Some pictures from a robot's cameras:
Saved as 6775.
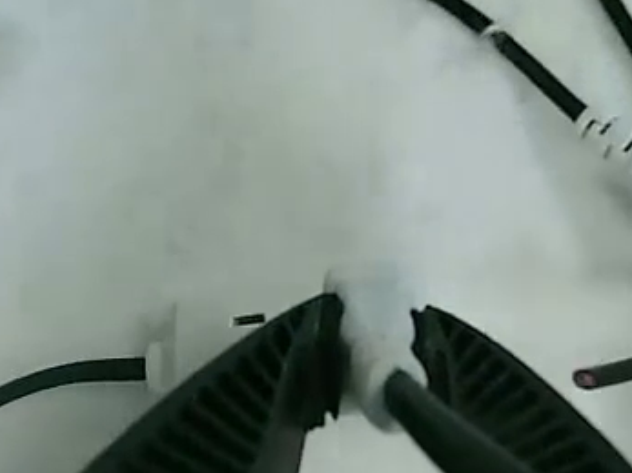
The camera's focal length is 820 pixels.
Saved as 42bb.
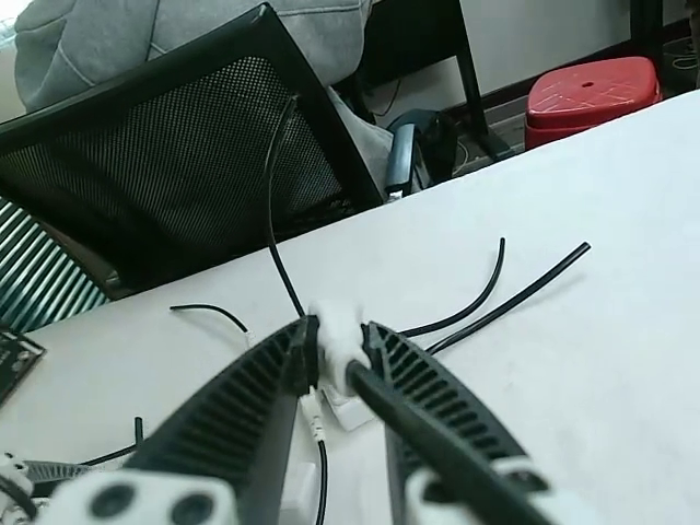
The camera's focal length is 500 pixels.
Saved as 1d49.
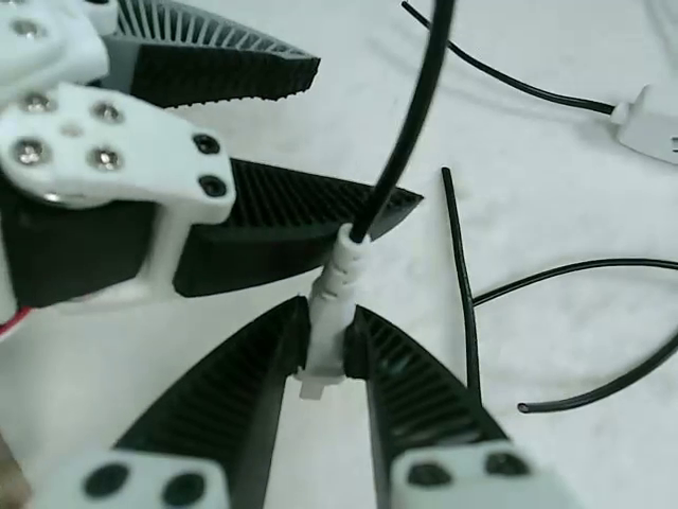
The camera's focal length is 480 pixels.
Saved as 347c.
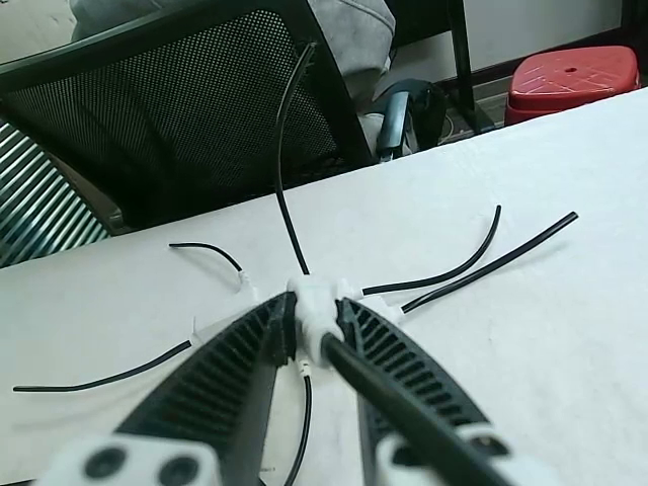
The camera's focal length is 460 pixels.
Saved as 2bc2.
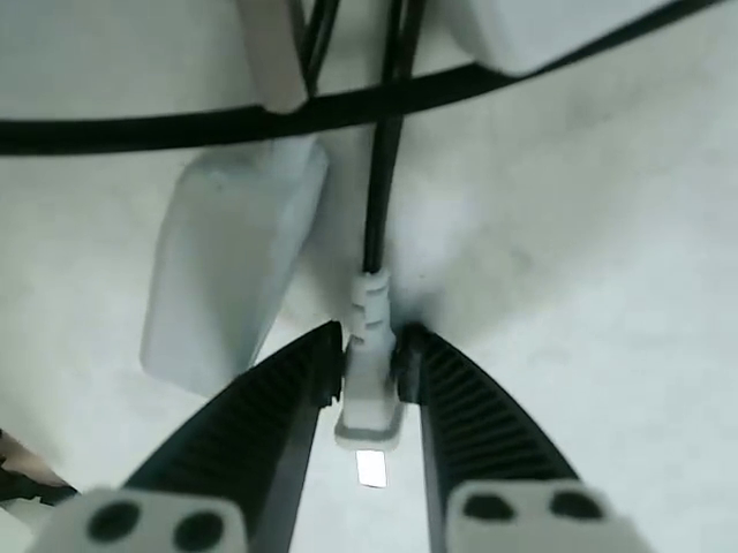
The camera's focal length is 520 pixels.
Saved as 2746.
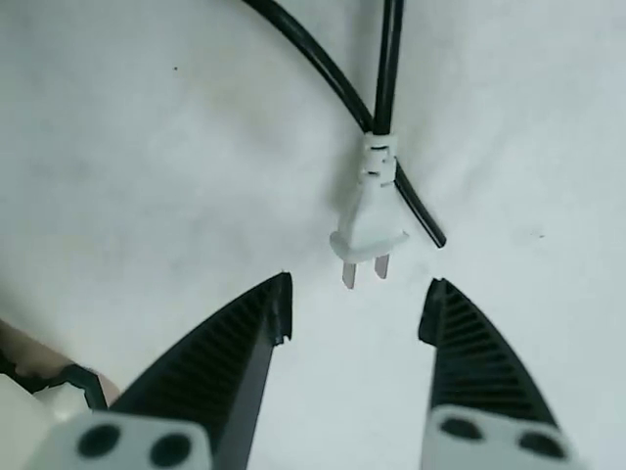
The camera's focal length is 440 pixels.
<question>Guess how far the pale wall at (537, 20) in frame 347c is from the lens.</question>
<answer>About 149.1 cm</answer>
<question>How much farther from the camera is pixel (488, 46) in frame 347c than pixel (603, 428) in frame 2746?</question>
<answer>135.6 cm</answer>
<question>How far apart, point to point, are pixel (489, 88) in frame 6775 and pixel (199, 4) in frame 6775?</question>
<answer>About 8.4 cm</answer>
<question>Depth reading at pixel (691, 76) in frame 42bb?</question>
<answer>About 136.8 cm</answer>
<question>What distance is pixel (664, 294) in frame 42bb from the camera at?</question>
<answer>About 27.5 cm</answer>
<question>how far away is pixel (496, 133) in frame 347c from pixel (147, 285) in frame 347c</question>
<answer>About 34.6 cm</answer>
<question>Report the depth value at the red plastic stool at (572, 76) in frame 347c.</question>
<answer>About 95.8 cm</answer>
